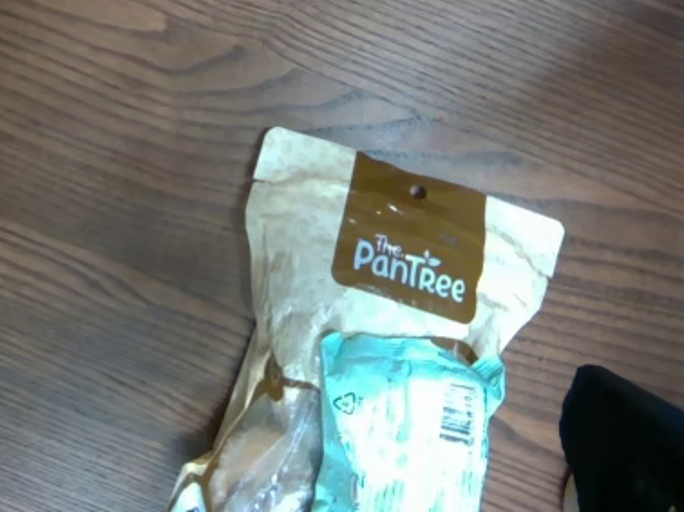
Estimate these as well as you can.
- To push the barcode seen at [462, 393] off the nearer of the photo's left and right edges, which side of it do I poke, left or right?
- Left.
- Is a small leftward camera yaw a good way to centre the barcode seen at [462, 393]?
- No.
